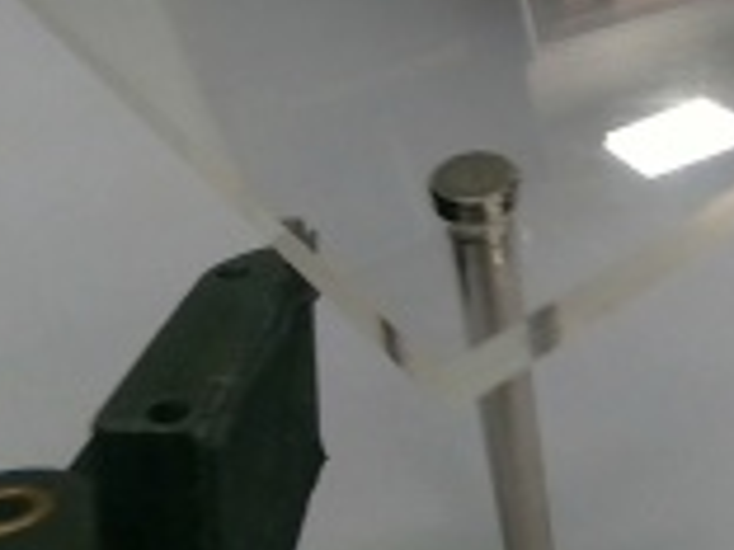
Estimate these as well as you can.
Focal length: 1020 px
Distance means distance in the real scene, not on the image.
Measured point to point, the point at (176, 54) and the point at (345, 486) are 0.094 m apart.
Given the point at (176, 54) and the point at (336, 416), the farther one from the lens is the point at (176, 54).
The point at (58, 406) appears at a camera distance of 0.152 m.
